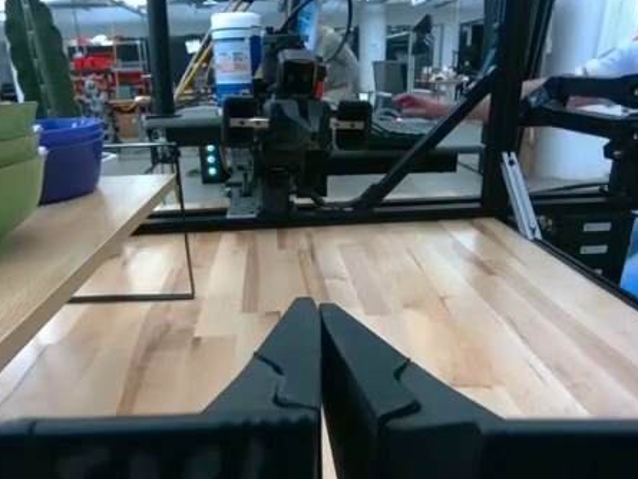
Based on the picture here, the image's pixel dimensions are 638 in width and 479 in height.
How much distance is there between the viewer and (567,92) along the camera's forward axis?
87.5 centimetres

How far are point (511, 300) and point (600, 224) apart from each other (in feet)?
1.186

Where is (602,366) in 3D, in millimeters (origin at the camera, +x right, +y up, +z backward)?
(234, -105, -402)

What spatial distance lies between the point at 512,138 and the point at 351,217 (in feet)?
0.898

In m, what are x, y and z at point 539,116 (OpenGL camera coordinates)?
(0.411, 0.230, -0.903)

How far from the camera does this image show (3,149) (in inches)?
9.58

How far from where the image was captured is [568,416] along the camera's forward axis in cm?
34.8

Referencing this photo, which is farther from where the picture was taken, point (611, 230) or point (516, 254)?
point (611, 230)

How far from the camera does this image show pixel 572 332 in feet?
1.478

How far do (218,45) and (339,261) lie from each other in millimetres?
579

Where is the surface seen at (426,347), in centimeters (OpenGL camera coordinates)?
(9.7, -9.9, -43.1)

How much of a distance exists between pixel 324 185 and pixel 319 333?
0.810 meters

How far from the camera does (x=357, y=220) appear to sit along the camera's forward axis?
75.9 centimetres

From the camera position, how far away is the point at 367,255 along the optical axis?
2.069ft

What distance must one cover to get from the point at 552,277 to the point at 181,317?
0.424m

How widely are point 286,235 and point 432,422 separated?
25.85 inches

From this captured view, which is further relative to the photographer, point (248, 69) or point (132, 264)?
point (248, 69)

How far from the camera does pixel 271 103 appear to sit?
0.559m

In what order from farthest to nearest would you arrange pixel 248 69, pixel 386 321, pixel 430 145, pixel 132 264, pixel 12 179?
pixel 248 69
pixel 430 145
pixel 132 264
pixel 386 321
pixel 12 179

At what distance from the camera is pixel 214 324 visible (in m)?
0.472

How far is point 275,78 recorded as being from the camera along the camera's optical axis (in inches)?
24.01

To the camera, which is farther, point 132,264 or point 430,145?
point 430,145

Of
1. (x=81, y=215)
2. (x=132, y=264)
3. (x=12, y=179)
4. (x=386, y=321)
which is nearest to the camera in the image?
(x=12, y=179)
